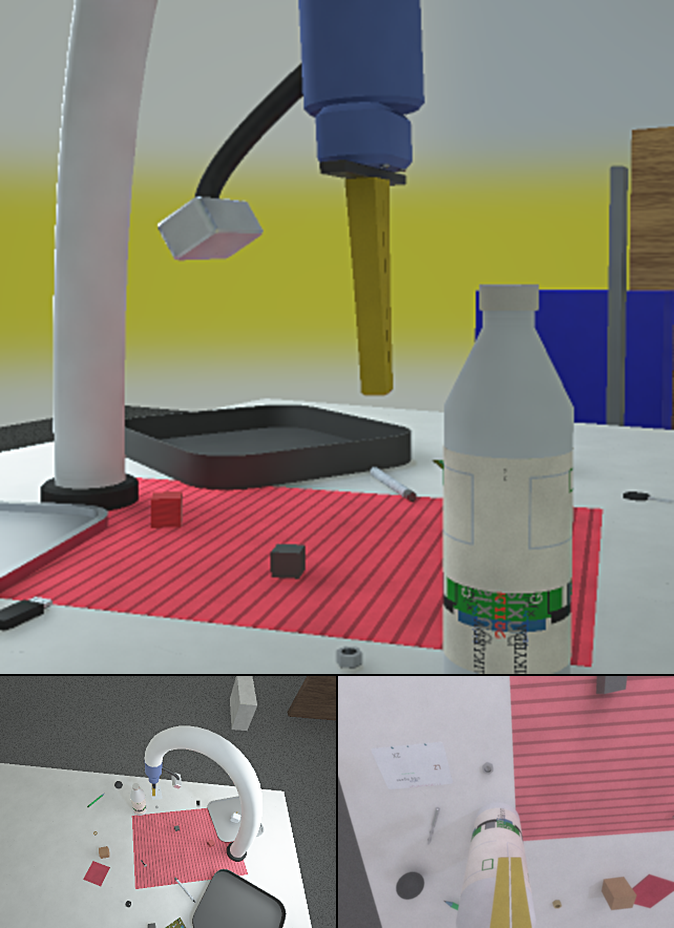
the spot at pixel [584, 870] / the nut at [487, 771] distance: 258 millimetres
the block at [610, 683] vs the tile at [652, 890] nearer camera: The block
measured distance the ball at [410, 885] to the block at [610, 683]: 372 millimetres
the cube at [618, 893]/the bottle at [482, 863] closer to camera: The bottle
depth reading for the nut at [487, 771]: 236 millimetres
